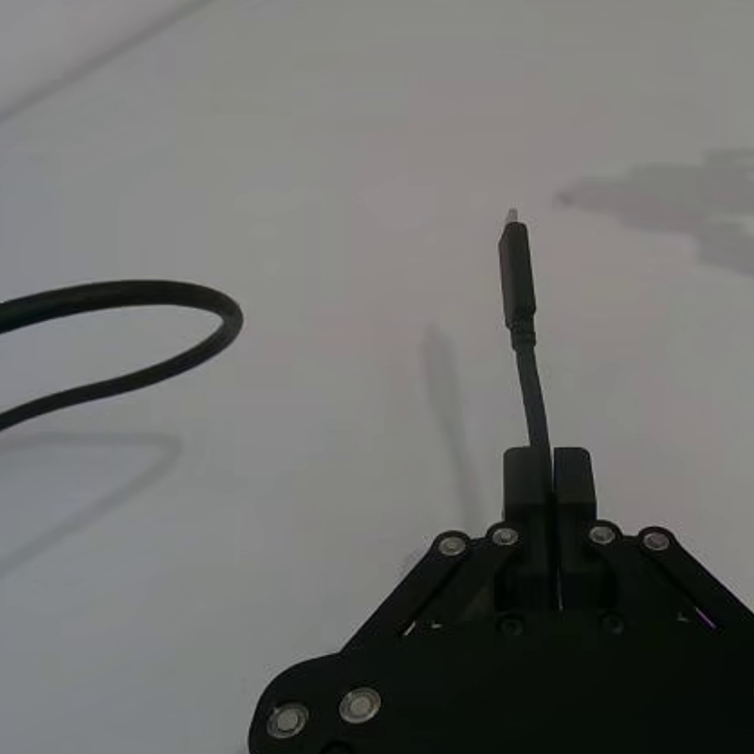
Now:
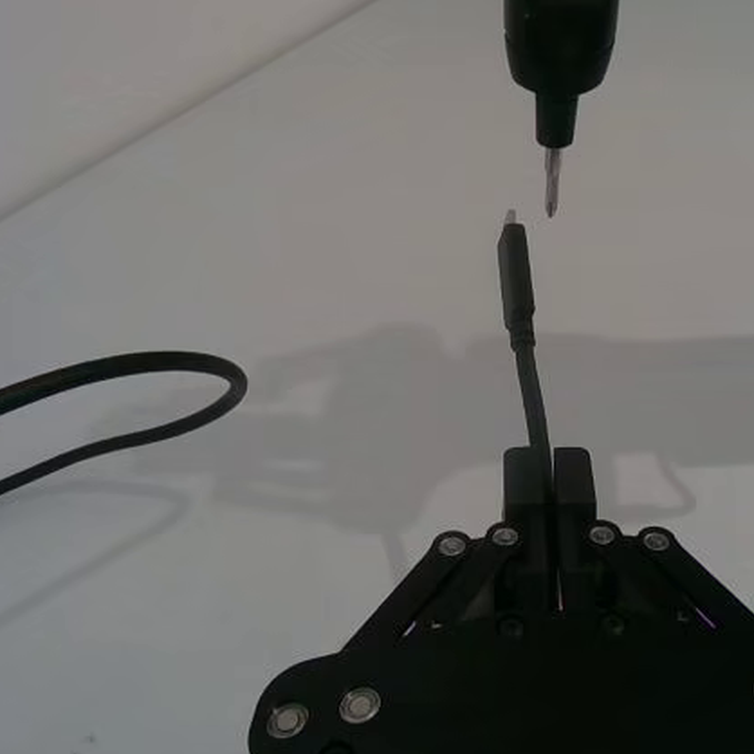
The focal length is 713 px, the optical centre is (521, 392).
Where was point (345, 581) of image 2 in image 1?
[371, 543]
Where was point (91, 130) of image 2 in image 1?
[50, 33]
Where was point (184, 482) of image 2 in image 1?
[178, 431]
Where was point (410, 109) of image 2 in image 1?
[413, 17]
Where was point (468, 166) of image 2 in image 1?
[482, 80]
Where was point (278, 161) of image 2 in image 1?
[268, 73]
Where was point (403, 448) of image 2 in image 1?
[430, 390]
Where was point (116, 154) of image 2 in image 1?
[81, 63]
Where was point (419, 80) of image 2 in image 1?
out of view
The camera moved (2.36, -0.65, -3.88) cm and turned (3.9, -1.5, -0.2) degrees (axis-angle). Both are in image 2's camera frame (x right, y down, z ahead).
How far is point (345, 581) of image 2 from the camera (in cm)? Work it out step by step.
Match in image 1: (371, 543)
Lens distortion: small
Corrected for the turn = (371, 543) rotated by (-3.9, 1.5, 0.2) degrees = (387, 593)
Shift in x = 387 - 345 = 42 px
Pixels from centre = 387 - 521 = -134 px
Depth = (focal length * move right - pixels from centre * move ahead) / shift = (713 * 2.36 - (-134) * (-3.88)) / 42 = (1682.68 - 519.92) / 42 = 1162.76 / 42 = 27.7 cm
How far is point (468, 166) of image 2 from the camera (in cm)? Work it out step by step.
Match in image 1: (482, 80)
Lens distortion: small
Corrected for the turn = (482, 80) rotated by (-3.9, 1.5, 0.2) degrees = (502, 136)
Shift in x = 502 - 468 = 34 px
Pixels from centre = 502 - 521 = -19 px
Depth = (focal length * move right - pixels from centre * move ahead) / shift = (713 * 2.36 - (-19) * (-3.88)) / 34 = (1682.68 - 73.72) / 34 = 1608.96 / 34 = 47.3 cm
